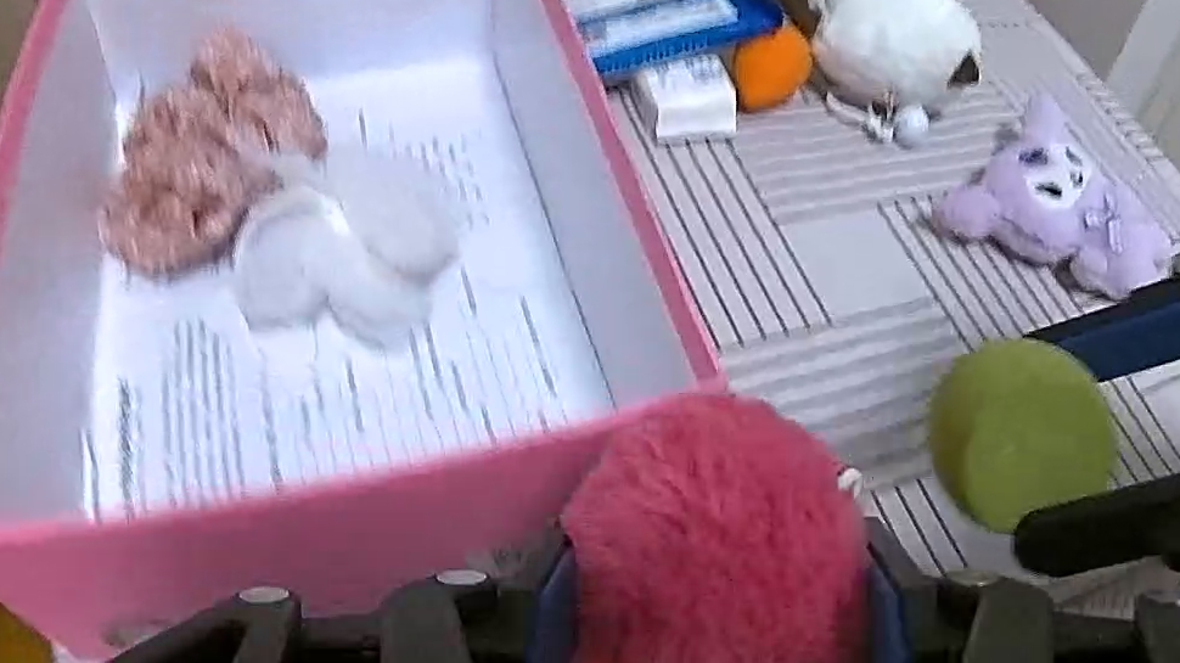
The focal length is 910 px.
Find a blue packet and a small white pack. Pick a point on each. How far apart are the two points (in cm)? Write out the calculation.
Blue packet: pixel (669, 9), depth: about 41.9 cm
Small white pack: pixel (694, 106), depth: about 40.8 cm
Gap in the image plane: about 5.4 cm
Depth gap = 41.9 - 40.8 = 1.1 cm
Total distance = sqrt(gap in the image plane^2 + depth gap^2) = sqrt(5.4^2 + 1.1^2) = 5.5 cm
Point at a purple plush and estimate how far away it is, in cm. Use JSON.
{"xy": [1058, 203], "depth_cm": 38.9}
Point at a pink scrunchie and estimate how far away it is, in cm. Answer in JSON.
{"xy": [207, 161], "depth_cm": 30.9}
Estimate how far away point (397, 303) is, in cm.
30.8
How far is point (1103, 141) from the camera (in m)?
0.483
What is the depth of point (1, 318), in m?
0.207
